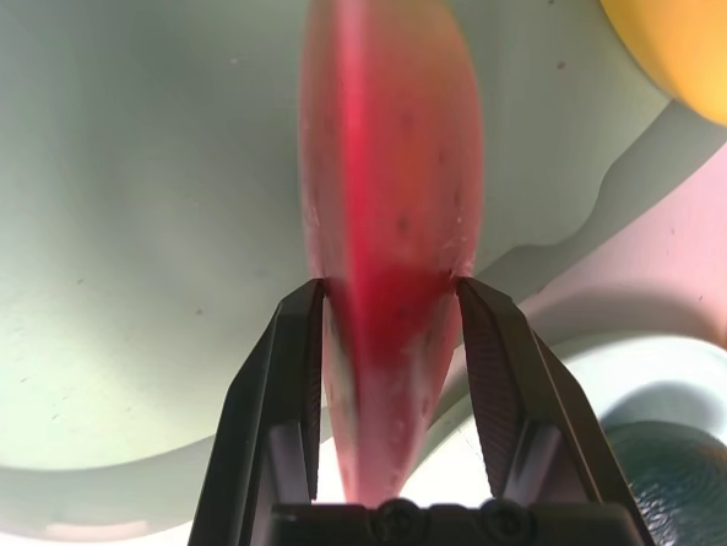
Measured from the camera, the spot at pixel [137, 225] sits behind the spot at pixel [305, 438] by 5.0 cm.
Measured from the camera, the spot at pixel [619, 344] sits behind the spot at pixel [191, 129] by 5.3 cm.
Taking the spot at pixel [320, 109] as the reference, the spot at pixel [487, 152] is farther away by 3.9 cm.
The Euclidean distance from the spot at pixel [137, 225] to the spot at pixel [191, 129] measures 3.1 cm.
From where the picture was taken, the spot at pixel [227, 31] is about 12.0 cm away.
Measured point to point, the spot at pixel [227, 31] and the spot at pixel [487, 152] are 8.2 cm apart.
